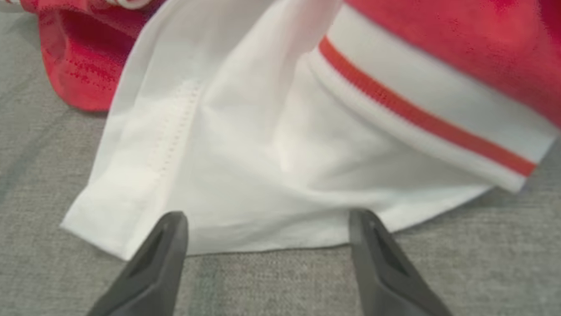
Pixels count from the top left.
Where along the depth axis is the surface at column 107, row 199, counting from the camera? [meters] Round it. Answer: 0.14 m
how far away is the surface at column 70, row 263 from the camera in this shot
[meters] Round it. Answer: 0.15 m
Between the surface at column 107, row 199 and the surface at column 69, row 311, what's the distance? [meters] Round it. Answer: 0.04 m
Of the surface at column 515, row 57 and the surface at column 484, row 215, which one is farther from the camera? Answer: the surface at column 484, row 215
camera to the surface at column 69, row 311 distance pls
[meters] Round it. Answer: 0.14 m
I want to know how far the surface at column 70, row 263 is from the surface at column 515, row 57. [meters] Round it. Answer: 0.15 m
